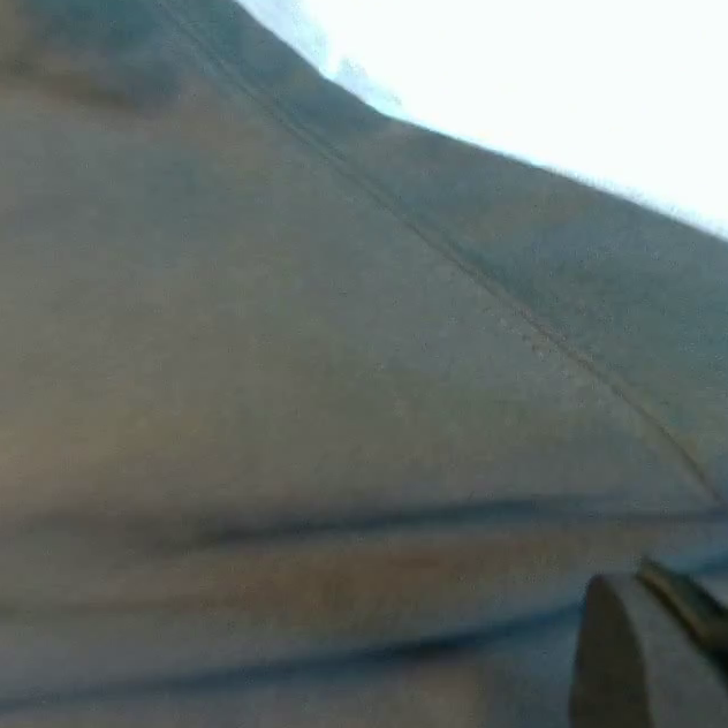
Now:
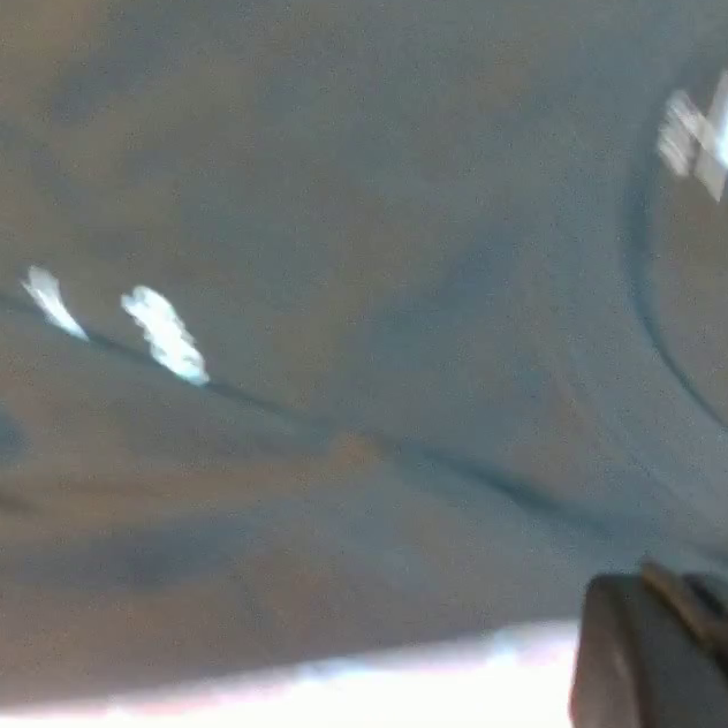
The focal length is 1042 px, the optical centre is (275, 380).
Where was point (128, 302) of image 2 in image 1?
out of view
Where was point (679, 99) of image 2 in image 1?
out of view
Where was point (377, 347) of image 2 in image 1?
out of view
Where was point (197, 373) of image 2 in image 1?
out of view
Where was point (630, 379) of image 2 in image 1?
out of view
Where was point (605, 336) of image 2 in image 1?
out of view
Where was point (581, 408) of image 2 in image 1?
out of view
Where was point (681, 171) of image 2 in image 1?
out of view
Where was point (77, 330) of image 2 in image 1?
out of view
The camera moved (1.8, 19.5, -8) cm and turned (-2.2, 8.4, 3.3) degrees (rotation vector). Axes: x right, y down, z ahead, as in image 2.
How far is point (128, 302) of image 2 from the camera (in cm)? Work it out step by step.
Match in image 1: out of view, so can't triangulate
Estimated depth ≈ 29.0 cm
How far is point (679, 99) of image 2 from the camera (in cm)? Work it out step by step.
Match in image 1: out of view, so can't triangulate
Estimated depth ≈ 28.2 cm
